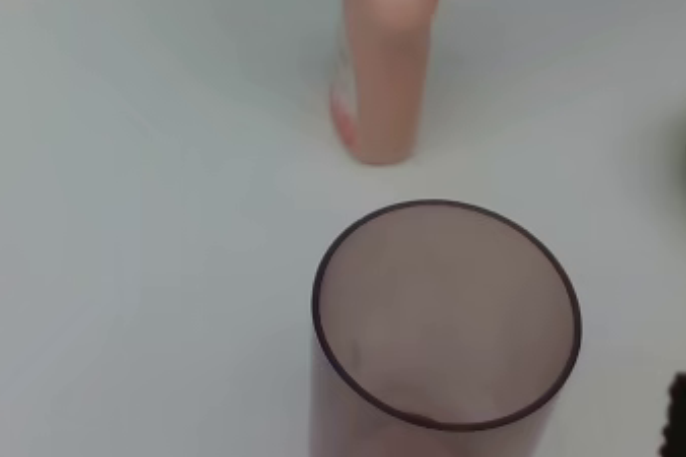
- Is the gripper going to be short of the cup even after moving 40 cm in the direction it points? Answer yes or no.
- no
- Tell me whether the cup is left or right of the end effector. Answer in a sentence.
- To reach the cup, the hand has to go right.
